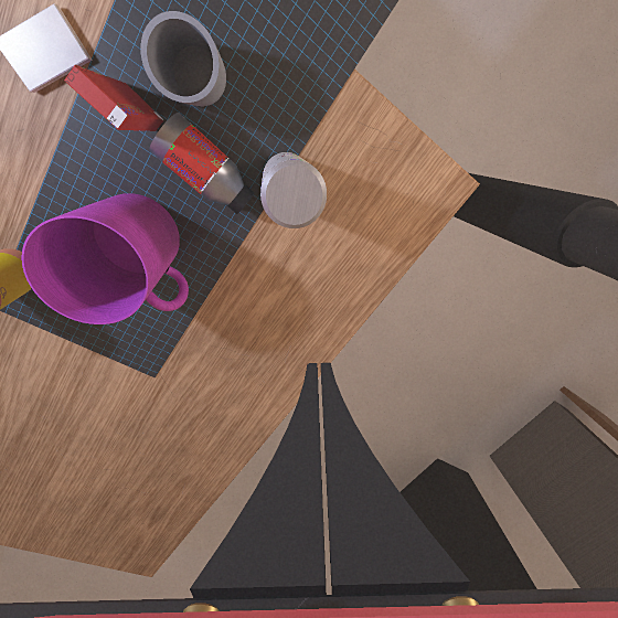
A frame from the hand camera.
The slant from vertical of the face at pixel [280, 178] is 89 deg.
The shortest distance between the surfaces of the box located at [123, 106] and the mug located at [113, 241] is 6.7 centimeters.
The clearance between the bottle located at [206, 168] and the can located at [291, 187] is 1.2 centimeters.
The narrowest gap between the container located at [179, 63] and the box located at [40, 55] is 6.9 centimeters.
